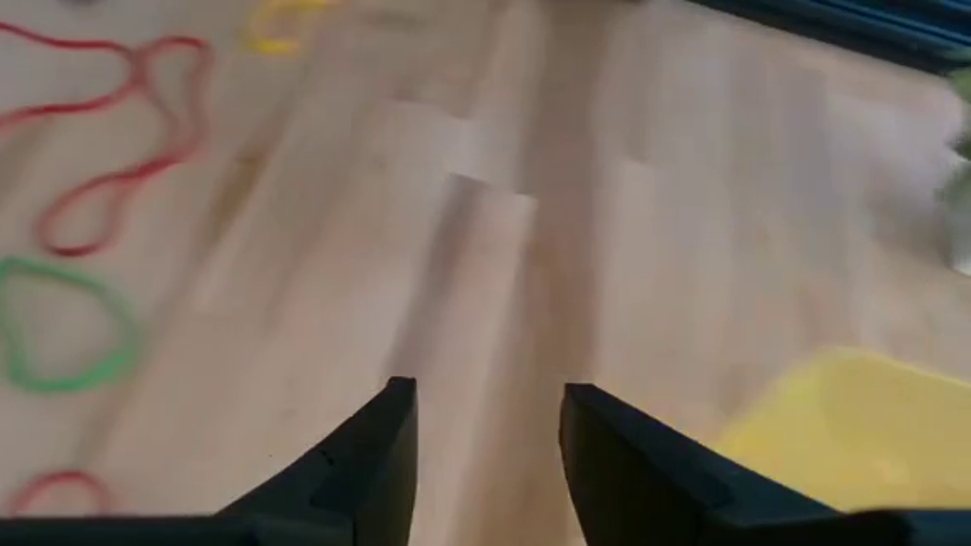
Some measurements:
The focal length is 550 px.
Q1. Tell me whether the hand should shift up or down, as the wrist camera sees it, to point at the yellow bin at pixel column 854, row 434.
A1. Down

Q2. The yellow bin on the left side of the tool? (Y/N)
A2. N

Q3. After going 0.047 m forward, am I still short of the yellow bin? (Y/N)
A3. Y

